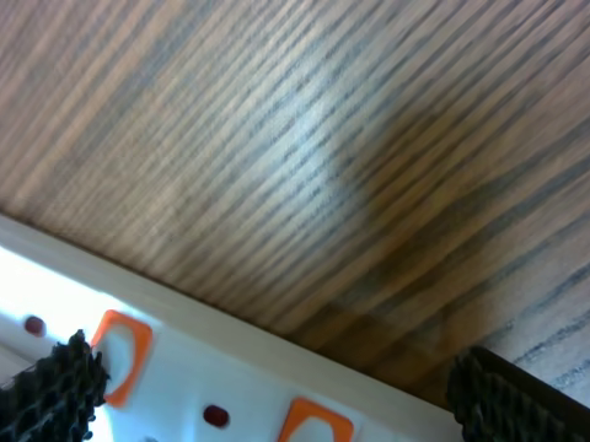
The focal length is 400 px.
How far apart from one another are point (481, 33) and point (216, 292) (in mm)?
94

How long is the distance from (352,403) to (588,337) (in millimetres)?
58

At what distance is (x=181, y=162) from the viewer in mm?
112

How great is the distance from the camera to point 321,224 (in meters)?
0.106

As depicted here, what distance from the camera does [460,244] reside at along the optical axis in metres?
0.099

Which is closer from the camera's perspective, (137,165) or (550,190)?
(550,190)

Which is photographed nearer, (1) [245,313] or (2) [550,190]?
(2) [550,190]

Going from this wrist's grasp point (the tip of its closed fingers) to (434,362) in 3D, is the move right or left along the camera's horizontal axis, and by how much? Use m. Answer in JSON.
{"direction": "right", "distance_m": 0.039}

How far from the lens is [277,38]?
3.94 inches

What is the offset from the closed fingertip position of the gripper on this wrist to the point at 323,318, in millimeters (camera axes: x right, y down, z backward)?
(10, -8, -15)

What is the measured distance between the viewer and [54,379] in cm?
7.3

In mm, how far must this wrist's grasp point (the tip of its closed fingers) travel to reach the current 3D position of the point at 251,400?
12

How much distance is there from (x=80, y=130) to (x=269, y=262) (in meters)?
0.069

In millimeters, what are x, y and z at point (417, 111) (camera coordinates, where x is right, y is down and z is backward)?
(29, -26, -96)

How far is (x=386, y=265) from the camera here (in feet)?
0.340

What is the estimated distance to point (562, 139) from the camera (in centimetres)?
9.0

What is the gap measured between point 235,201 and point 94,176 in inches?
1.81

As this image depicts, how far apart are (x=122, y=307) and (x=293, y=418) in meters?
0.052

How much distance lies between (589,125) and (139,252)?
0.395 ft

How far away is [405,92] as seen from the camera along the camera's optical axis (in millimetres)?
96

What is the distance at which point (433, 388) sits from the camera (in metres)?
0.106

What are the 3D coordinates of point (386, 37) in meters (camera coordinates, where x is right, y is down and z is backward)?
(0.022, -0.044, -0.094)

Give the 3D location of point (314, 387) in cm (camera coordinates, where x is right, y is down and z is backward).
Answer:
(0.5, 4.0, -9.6)
